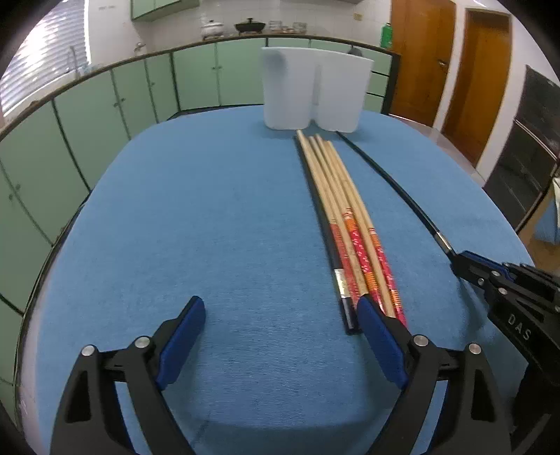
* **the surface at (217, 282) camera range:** 13.0 centimeters
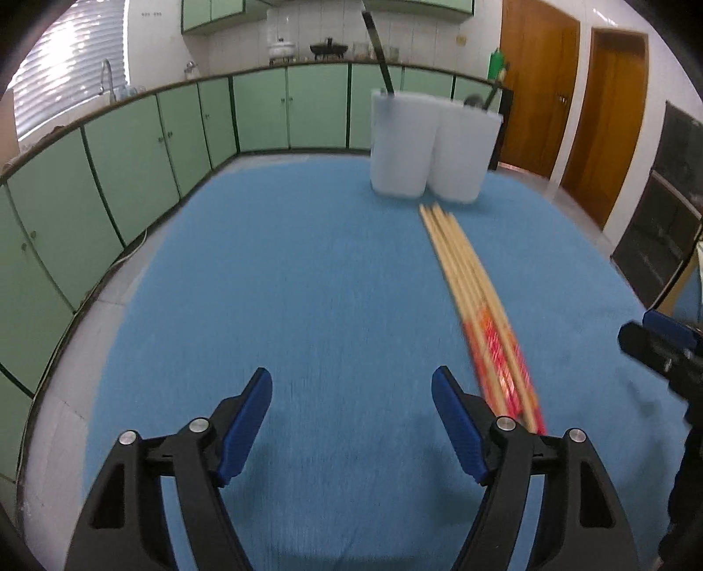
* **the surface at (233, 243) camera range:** 23.0 centimeters
